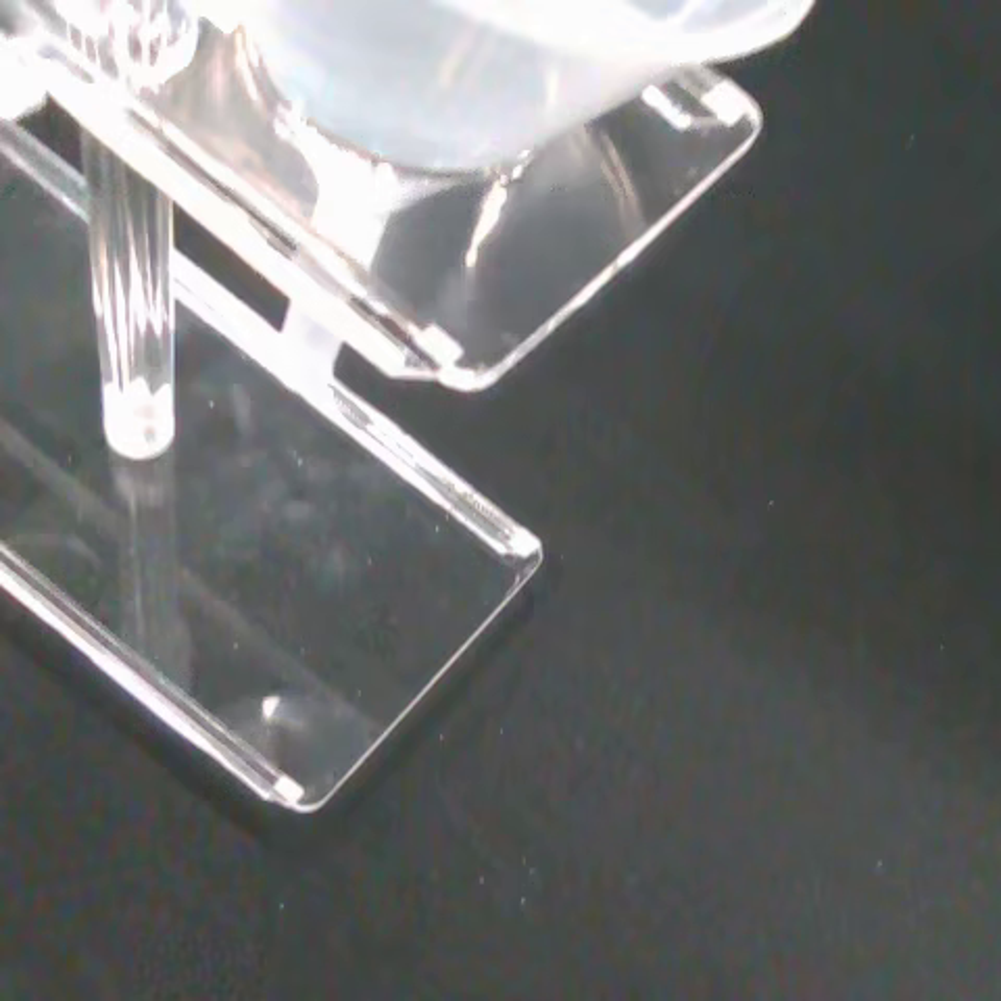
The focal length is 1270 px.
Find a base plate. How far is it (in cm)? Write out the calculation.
Location: (230, 578)
Endpoints: (40, 616), (277, 336)
Size in pixels = sqrt((277 - 40)^2 + (616 - 336)^2) = 367 px
True size: about 9.9 cm
Depth = focal length * true size / size in pixels = 1270 * 9.9 / 367 = 34.3 cm
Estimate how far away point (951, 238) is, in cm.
47.6
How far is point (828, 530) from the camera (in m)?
0.394
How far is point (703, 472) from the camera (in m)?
0.390
